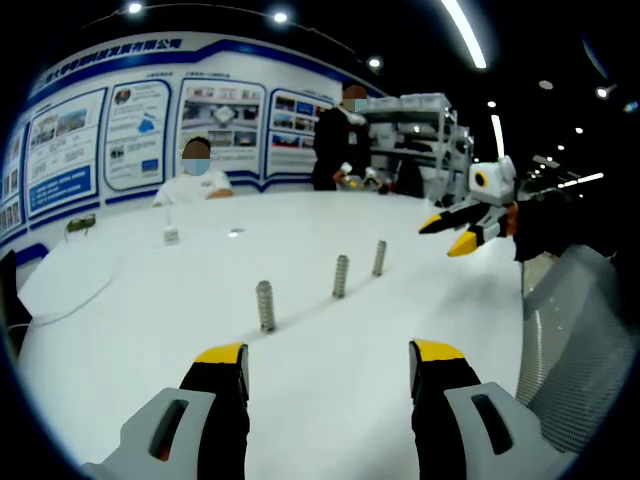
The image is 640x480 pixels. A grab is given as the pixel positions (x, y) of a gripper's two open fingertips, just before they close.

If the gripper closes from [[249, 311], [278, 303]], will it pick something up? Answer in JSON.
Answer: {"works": true}

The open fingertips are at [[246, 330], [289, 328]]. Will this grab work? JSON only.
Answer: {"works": false, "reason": "misses"}

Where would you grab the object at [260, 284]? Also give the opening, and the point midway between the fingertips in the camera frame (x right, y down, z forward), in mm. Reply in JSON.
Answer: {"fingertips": [[247, 311], [284, 308]], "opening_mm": 38, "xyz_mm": [-58, 64, 196]}

